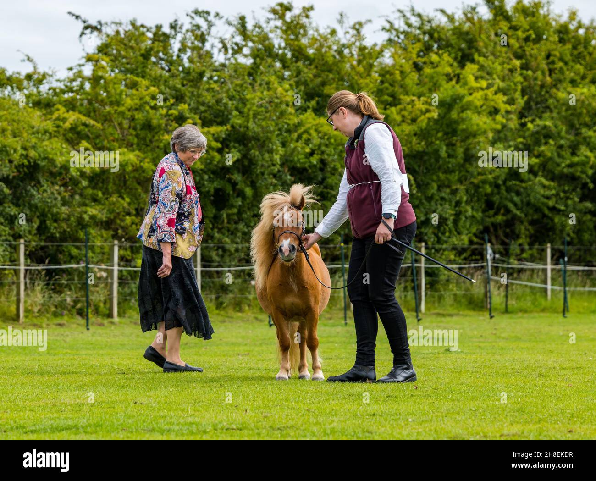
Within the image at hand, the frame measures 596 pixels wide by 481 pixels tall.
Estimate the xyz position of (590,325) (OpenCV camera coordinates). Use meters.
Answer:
(5.79, 1.68, 15.60)

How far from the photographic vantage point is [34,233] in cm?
1566

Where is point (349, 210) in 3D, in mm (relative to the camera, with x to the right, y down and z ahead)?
(419, -242, 6410)

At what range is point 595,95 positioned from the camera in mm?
25156

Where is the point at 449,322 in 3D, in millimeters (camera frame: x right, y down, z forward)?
(3215, 1737, 16781)

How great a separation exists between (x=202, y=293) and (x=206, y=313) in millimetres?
10842

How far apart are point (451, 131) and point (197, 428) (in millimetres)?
18578

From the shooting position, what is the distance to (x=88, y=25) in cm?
2009

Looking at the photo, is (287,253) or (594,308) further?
(594,308)

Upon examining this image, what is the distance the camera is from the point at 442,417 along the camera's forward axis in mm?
4516

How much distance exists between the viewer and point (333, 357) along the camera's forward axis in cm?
916

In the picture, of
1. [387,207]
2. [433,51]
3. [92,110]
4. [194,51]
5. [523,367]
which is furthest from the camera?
[433,51]

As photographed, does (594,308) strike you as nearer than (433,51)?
Yes

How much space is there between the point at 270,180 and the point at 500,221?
8.65m

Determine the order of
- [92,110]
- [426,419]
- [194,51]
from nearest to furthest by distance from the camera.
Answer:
[426,419] → [92,110] → [194,51]

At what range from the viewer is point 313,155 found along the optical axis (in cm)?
1988

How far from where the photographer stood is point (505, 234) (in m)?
25.3

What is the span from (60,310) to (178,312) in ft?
30.5

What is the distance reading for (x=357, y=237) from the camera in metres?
6.42

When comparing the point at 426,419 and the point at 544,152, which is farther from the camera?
the point at 544,152

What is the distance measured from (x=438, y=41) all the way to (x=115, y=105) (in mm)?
14170

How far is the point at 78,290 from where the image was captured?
16.1m
